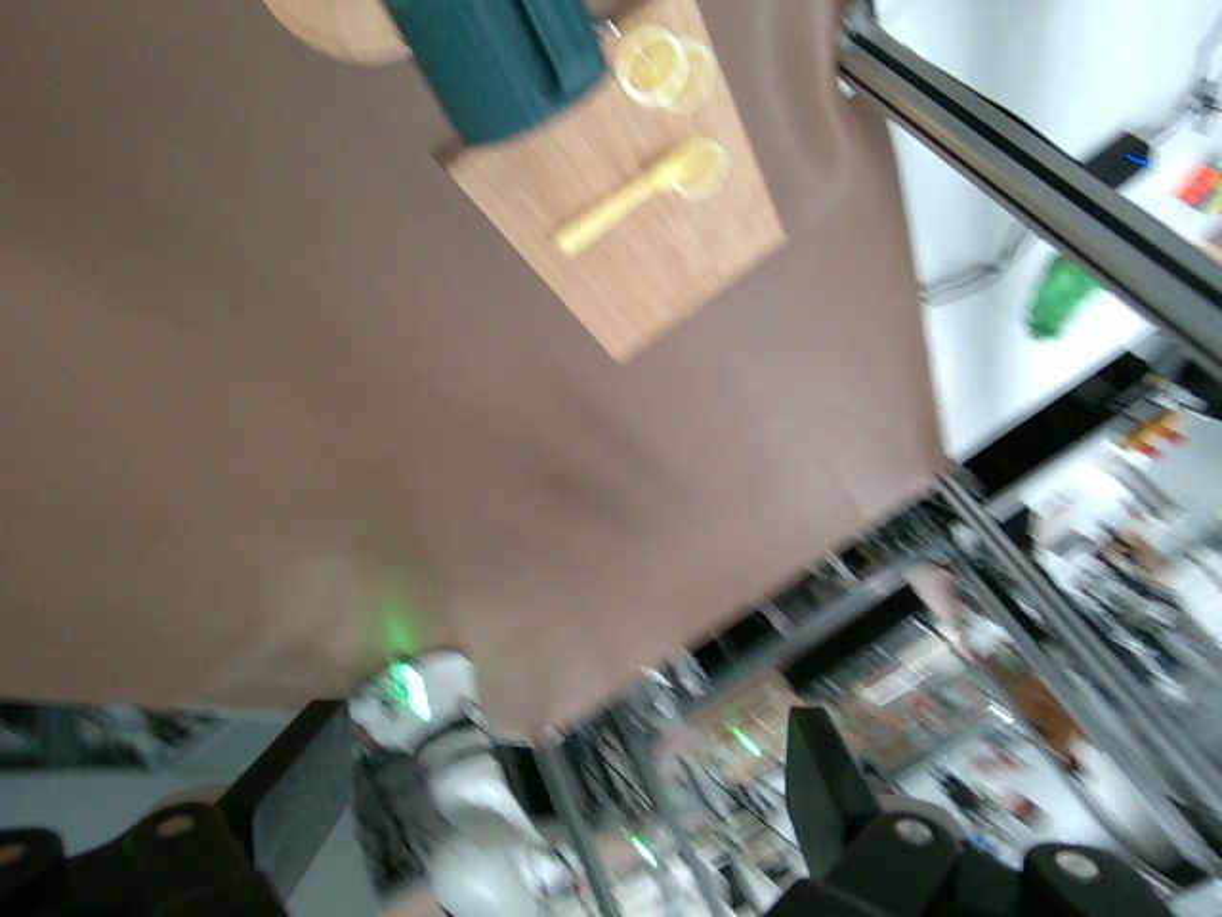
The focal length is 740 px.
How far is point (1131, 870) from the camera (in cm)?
9.6
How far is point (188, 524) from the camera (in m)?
0.787
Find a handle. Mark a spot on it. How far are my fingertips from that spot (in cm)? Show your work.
Where the fingertips would meet: at (570, 746), depth ~ 16.4 cm
Handle: at (583, 230), depth ~ 70.1 cm
Ahead = object depth - fingertip depth = 70.1 - 16.4 = 53.7 cm
Right of the fingertips ~ -2.2 cm
Down from the fingertips ~ -28.6 cm
Distance = sqrt(ahead**2 + right**2 + down**2) = sqrt(53.7**2 + (-2.2)**2 + (-28.6)**2) = 60.9 cm
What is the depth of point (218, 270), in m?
0.592
